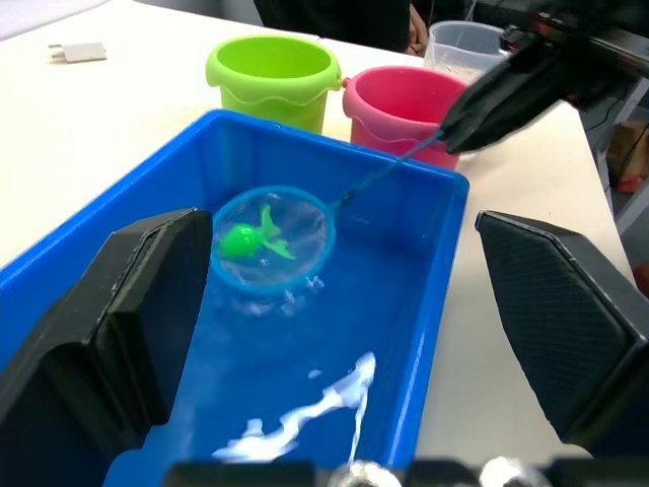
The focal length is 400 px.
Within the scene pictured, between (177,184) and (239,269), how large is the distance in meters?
0.071

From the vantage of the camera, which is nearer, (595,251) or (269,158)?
(595,251)

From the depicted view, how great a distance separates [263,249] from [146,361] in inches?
7.53

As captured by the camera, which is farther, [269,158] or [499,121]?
[269,158]

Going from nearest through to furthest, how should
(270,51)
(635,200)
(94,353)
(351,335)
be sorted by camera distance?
(94,353) < (351,335) < (270,51) < (635,200)

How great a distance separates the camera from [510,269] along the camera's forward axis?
0.274 feet

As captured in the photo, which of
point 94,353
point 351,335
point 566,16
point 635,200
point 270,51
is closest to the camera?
point 94,353

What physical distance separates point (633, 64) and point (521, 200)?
209 mm

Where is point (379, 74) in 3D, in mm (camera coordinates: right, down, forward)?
(48, -143, 331)

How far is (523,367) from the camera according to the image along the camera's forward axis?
0.262ft

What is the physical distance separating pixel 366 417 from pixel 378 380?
0.068 feet

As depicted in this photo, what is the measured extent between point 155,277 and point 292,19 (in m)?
0.928

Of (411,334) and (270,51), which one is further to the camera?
(270,51)

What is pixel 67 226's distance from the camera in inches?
7.48

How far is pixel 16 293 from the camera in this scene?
169mm

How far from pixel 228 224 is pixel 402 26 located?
815 millimetres

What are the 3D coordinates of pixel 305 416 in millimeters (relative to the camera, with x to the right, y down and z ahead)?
(-8, 84, 195)

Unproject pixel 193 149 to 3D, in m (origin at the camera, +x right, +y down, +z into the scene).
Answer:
(-0.085, -0.063, 0.263)

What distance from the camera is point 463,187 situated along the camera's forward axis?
0.220m

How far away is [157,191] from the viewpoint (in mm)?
240

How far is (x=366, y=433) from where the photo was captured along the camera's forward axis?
0.189 m

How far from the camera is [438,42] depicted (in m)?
0.380

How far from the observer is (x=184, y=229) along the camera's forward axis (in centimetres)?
7.7
